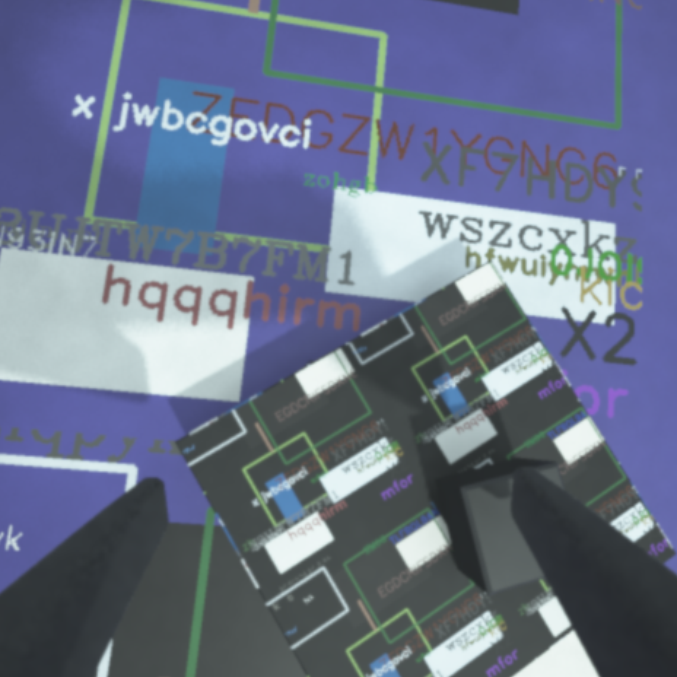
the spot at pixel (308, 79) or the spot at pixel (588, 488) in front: the spot at pixel (588, 488)
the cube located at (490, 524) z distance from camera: 5.8 in
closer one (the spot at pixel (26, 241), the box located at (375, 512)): the box located at (375, 512)
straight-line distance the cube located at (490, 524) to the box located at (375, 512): 1.7 in
